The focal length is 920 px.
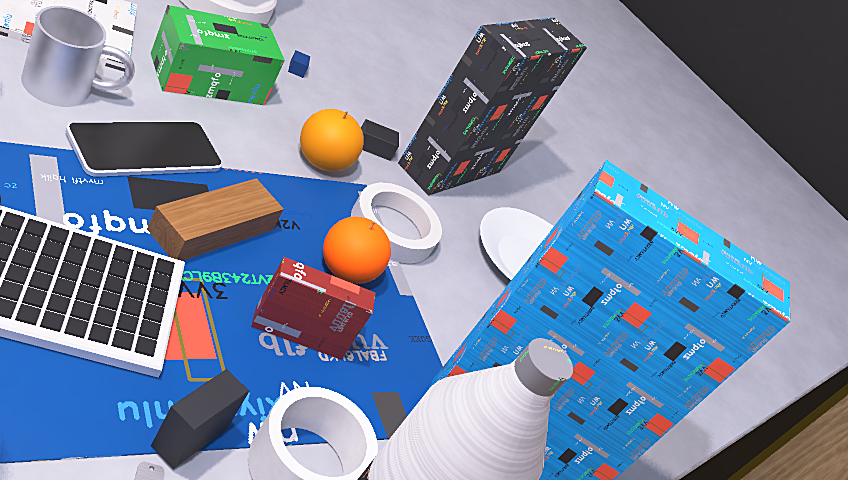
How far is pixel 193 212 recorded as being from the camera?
2.886 feet

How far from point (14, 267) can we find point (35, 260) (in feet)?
0.07

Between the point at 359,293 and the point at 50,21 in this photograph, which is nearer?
the point at 359,293

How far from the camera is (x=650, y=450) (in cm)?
100.6

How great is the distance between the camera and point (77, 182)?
2.890 feet

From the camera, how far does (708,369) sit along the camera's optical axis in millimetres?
744

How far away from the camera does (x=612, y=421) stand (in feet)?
2.63

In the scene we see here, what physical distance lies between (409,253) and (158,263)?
0.951 ft

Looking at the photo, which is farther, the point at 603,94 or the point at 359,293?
the point at 603,94

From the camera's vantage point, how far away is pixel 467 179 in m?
1.20

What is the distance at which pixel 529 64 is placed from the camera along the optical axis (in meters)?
1.05

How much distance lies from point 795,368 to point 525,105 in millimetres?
535

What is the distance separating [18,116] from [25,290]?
9.38 inches

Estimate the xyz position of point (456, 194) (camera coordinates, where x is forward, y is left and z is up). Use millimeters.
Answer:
(1176, -42, 58)

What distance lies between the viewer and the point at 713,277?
0.70 meters

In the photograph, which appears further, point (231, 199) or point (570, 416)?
point (231, 199)

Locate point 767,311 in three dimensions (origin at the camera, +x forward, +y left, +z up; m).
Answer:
(0.700, -0.262, -0.055)
